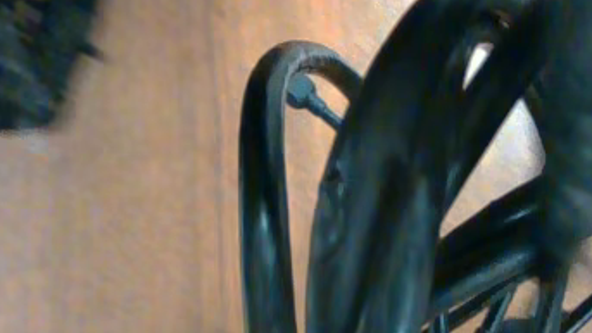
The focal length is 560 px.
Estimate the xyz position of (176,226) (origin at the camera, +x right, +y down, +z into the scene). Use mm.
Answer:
(-89, 46, 424)

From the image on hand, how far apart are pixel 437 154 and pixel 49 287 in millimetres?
448

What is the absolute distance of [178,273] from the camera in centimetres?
41.1

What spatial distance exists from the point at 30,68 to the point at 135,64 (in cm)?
39.5

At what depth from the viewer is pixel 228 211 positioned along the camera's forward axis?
41.3 cm

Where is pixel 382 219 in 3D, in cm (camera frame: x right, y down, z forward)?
(1.0, 0.6, 6.1)

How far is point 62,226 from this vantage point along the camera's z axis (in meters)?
0.460

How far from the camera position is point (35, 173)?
487mm

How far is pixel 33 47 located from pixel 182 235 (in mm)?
323

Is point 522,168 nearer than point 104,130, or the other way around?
point 522,168

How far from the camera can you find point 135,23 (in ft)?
1.649

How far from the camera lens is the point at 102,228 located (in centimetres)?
44.6

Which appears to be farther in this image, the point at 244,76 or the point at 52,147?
the point at 52,147

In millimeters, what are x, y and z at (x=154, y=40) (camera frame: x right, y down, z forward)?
(-120, -107, 489)

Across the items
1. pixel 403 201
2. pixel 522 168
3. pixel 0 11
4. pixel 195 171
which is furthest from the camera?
pixel 195 171

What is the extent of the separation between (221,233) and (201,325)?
0.066 metres

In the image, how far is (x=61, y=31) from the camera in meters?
0.110

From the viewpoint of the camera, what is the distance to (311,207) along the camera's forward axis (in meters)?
0.393

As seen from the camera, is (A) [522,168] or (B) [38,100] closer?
(B) [38,100]

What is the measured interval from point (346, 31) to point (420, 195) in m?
0.383

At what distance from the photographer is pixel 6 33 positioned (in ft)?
0.340

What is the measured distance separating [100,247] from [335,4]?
262mm

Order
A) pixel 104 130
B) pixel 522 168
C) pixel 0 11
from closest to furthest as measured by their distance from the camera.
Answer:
pixel 0 11, pixel 522 168, pixel 104 130
